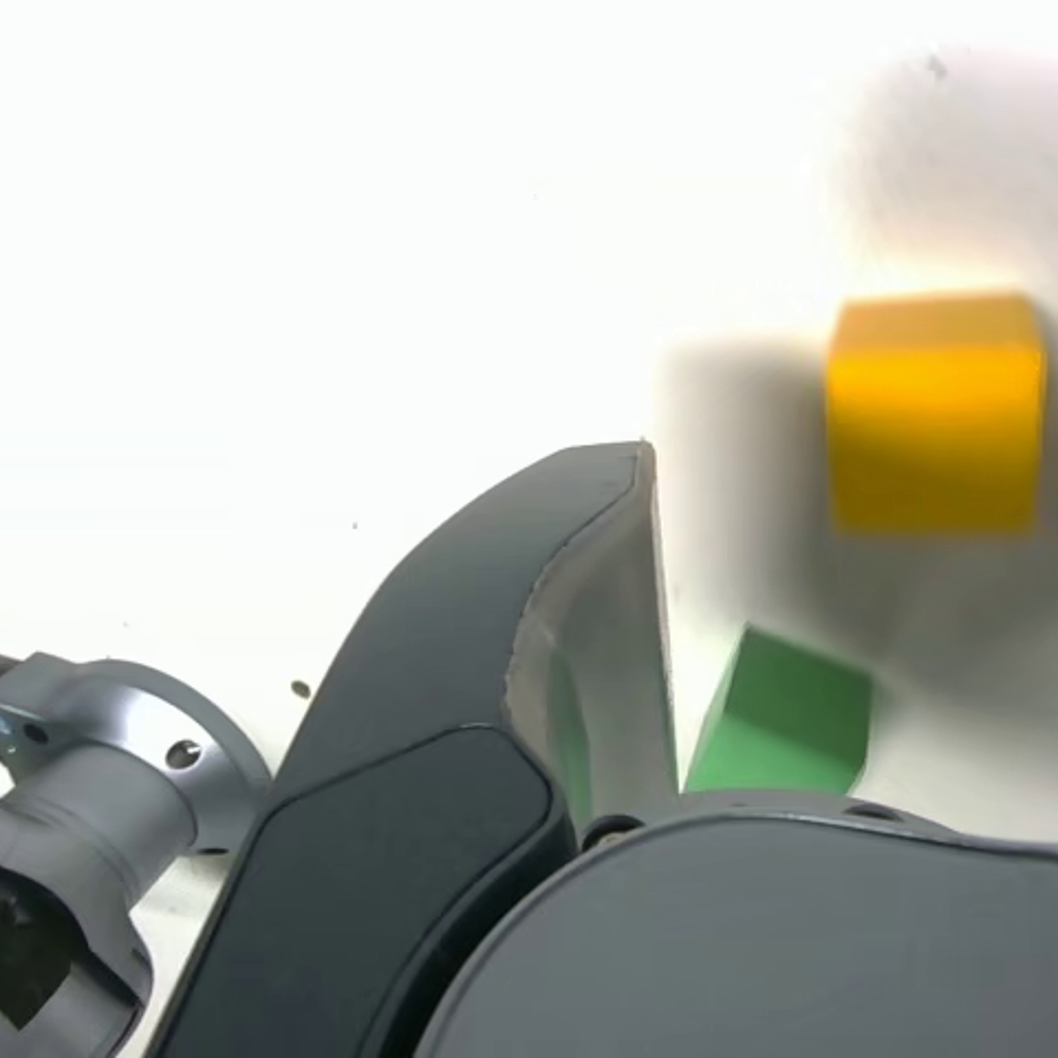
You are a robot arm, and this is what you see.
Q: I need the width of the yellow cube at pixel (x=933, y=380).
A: 1.6 inches or so.
